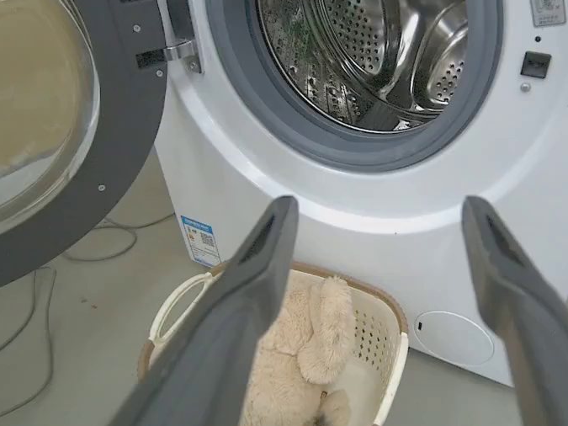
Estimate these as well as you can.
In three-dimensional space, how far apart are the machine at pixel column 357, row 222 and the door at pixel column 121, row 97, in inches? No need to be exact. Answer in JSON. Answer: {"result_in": 12}
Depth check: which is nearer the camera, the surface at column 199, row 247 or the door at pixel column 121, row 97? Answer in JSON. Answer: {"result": "door at pixel column 121, row 97"}
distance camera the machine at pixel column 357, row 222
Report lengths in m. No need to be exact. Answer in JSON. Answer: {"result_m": 0.54}
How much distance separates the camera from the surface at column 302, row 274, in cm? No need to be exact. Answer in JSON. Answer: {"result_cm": 61}
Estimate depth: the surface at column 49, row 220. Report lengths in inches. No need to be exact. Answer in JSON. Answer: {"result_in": 20}
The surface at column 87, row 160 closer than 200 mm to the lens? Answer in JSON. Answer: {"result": false}
